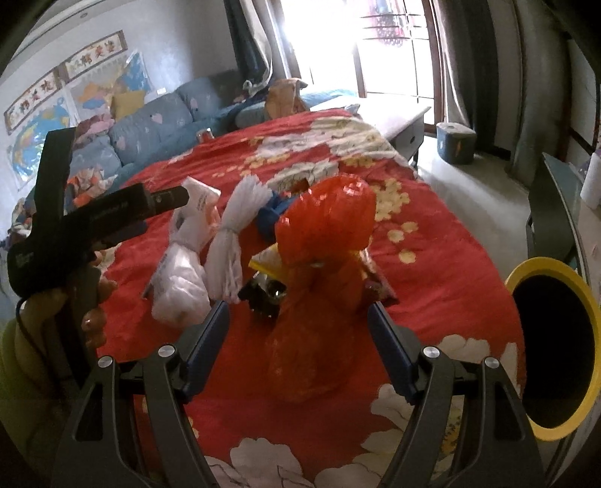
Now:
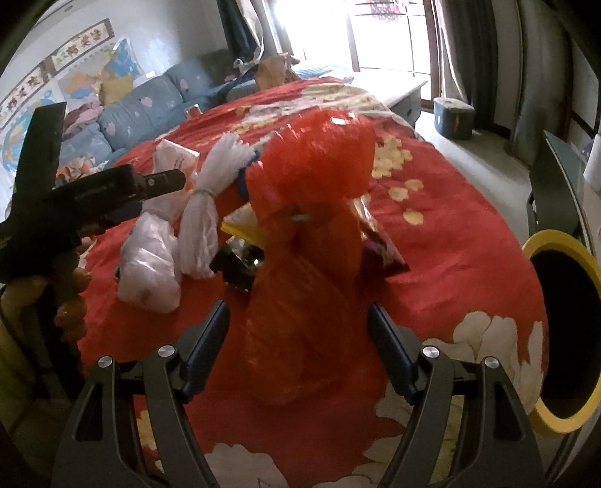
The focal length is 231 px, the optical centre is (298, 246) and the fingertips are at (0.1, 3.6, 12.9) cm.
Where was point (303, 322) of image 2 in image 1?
[316, 342]
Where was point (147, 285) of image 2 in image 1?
[184, 308]
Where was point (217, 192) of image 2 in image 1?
[240, 229]
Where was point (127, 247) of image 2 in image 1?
[162, 274]
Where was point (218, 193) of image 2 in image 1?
[241, 230]
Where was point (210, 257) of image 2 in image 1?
[236, 287]
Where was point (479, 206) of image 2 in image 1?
[466, 244]
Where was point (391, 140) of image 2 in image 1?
[392, 183]
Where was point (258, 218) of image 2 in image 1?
[284, 263]
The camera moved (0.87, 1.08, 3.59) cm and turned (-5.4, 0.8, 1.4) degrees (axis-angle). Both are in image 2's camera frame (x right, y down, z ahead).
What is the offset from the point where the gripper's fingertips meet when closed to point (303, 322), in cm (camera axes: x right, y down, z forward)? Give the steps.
Same point in image 1: (316, 342)
Lens distortion: too large to triangulate
Estimated depth ≈ 9.8 cm
Right of the camera = (x - centre x) * depth / focal length = (303 - 298) * 9.8 / 231 = 0.2 cm
Down from the camera = (y - centre y) * depth / focal length = (322 - 246) * 9.8 / 231 = 3.2 cm
Offset = (right, down, depth) - fingertips = (0.2, 3.2, 9.8) - (0.1, 3.6, 12.9) = (0.1, -0.4, -3.1) cm
Between the fingers? maybe
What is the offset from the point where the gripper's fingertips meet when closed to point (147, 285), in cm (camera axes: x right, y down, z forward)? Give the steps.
Same point in image 1: (184, 308)
Lens distortion: too large to triangulate
Estimated depth ≈ 12.4 cm
Right of the camera ≈ -9.7 cm
Down from the camera ≈ 2.5 cm
Offset = (right, down, depth) - fingertips = (-9.7, 2.5, 12.4) - (0.1, 3.6, 12.9) = (-9.8, -1.1, -0.5) cm
Between the fingers? no
